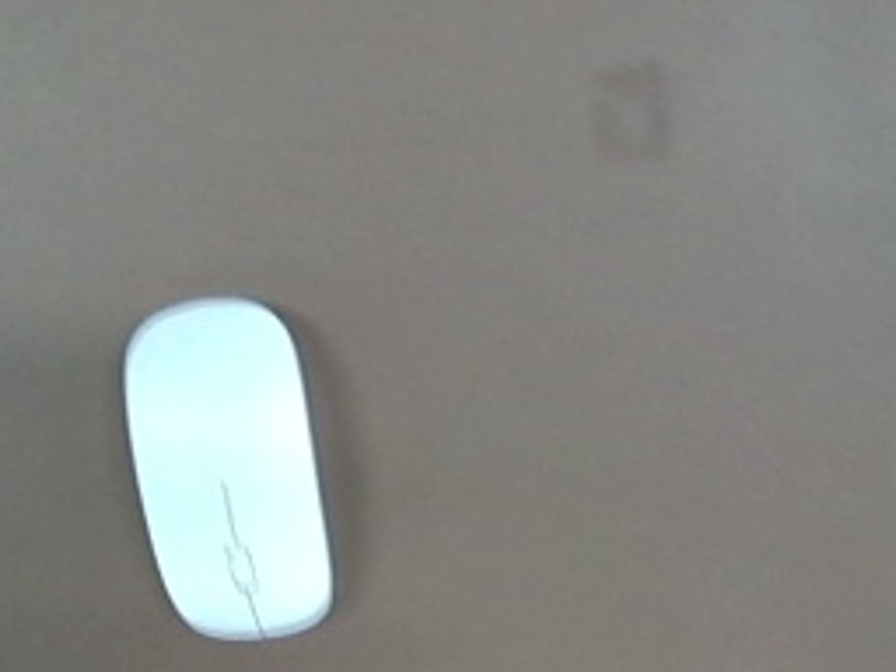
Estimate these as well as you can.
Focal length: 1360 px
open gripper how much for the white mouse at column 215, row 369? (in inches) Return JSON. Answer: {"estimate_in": 2.3}
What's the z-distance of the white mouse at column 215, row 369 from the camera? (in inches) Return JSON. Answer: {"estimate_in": 17.5}
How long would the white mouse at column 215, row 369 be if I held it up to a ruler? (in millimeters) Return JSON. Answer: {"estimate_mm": 115}
